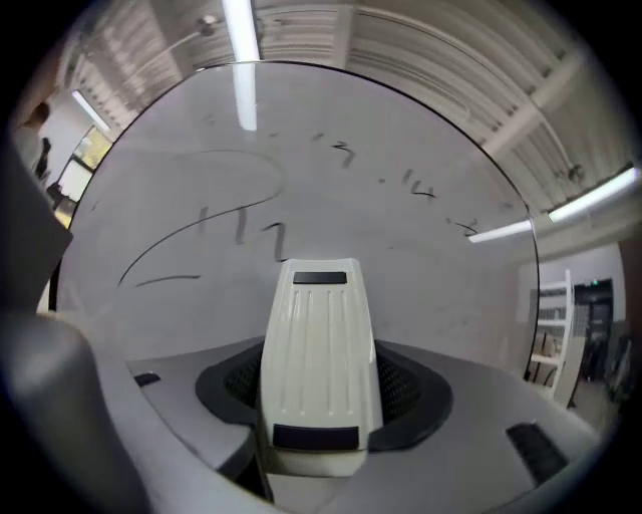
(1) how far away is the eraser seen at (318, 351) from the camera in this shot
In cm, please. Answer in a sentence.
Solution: In camera coordinates, the eraser seen at (318, 351) has a depth of 7.0 cm.
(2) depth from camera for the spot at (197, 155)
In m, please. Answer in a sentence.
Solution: The z-distance from the camera to the spot at (197, 155) is 0.114 m.
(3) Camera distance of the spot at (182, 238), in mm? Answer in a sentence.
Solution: Measured from the camera, the spot at (182, 238) is 97 mm away.
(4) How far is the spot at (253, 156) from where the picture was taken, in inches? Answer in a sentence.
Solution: The spot at (253, 156) appears at a camera distance of 4.7 in.
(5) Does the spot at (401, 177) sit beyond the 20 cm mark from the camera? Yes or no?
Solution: No.
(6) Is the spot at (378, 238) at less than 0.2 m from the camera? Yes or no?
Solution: Yes.
